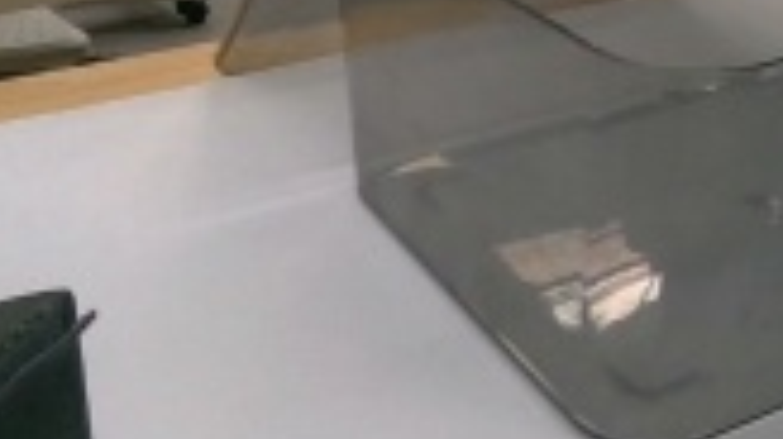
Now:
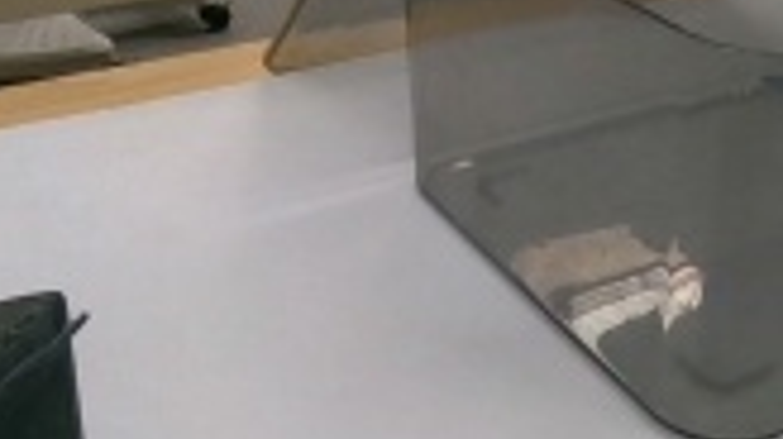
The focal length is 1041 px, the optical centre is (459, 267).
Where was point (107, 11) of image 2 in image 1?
[82, 6]
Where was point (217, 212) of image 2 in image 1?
[158, 217]
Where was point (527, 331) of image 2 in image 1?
[457, 338]
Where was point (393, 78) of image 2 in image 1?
[336, 82]
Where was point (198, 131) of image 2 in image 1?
[144, 134]
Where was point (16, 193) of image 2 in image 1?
out of view
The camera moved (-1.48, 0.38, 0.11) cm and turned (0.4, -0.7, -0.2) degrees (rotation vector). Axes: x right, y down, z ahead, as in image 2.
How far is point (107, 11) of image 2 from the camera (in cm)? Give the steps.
Match in image 1: (82, 6)
Lens distortion: small
Without the rotation = (82, 6) rotated by (-0.4, 0.7, 0.2) degrees = (98, 14)
Disparity in x = 98 - 107 = -9 px, too small to triangulate
Depth ≈ 140.8 cm
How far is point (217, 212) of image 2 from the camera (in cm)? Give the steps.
Match in image 1: (158, 217)
Lens distortion: small
Without the rotation = (158, 217) rotated by (-0.4, 0.7, 0.2) degrees = (172, 223)
Disparity in x = 172 - 217 = -45 px
Pixels from centre = 172 - 459 = -287 px
Depth = (focal length · move right - pixels from centre · move ahead) / disparity = (1041 · (-1.48) - (-287) · 0.11) / (-45) = (-1540.68 - (-31.57)) / (-45) = -1509.11 / (-45) = 33.5 cm
